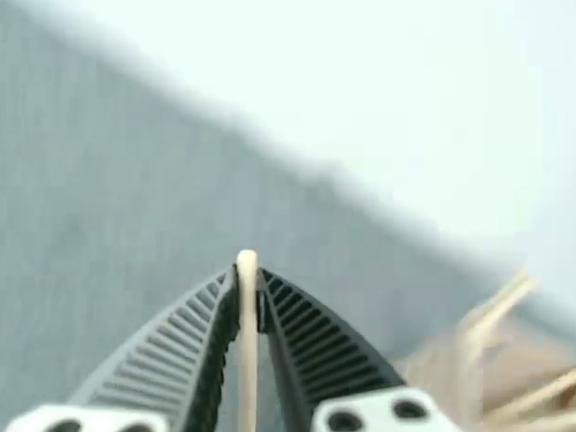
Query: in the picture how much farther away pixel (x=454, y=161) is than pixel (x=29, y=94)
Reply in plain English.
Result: The depth of pixel (x=454, y=161) exceeds that of pixel (x=29, y=94) by 0.127 meters.
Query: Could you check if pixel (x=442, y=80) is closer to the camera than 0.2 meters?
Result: no
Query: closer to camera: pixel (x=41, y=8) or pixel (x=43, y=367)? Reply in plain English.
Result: The nearer to the camera, of pixel (x=41, y=8) and pixel (x=43, y=367), is pixel (x=43, y=367).
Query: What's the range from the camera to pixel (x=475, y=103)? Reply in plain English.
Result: The scene depth at pixel (x=475, y=103) is 0.386 meters.
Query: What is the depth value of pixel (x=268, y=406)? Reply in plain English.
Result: From where the picture was taken, pixel (x=268, y=406) is about 0.255 meters away.
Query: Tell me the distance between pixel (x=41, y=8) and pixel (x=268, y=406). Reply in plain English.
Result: As the crow flies, pixel (x=41, y=8) to pixel (x=268, y=406) is 0.354 meters.
